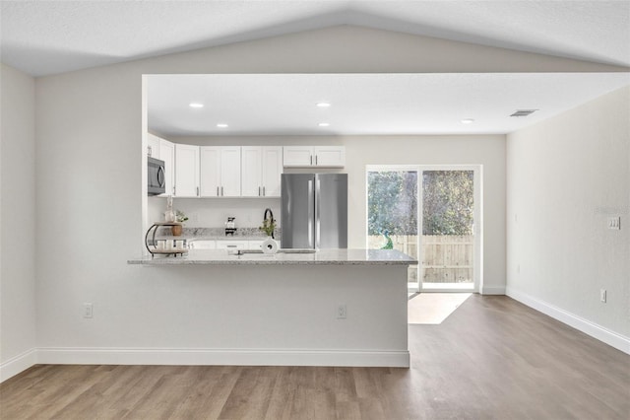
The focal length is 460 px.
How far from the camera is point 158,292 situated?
3.68m

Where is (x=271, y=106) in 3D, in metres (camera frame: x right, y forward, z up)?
(-0.46, 4.77, 1.07)

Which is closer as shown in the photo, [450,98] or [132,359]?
[132,359]

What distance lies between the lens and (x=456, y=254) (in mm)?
6934

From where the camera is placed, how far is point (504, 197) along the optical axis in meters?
6.79

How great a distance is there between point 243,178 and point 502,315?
3760 mm

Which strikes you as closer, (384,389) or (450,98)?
(384,389)

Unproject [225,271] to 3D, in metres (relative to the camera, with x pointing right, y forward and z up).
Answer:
(-0.72, 3.69, -0.50)

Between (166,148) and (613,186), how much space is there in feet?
16.3

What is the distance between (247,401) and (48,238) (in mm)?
2120

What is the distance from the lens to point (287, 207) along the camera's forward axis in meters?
6.11

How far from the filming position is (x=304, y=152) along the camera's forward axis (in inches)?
253

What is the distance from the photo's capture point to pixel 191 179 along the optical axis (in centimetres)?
632

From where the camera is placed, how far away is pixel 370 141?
6758 mm

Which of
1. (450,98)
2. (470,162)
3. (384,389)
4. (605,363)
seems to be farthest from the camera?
(470,162)

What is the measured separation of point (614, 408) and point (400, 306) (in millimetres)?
1510

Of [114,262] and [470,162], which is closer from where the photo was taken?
[114,262]

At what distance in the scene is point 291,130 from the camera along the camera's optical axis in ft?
20.4

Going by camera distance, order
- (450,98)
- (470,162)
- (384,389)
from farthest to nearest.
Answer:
(470,162)
(450,98)
(384,389)

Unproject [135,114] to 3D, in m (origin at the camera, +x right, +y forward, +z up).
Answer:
(-1.44, 3.67, 0.76)

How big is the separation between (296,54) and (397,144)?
3.44 m

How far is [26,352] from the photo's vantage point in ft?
11.7

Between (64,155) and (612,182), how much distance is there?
4827mm
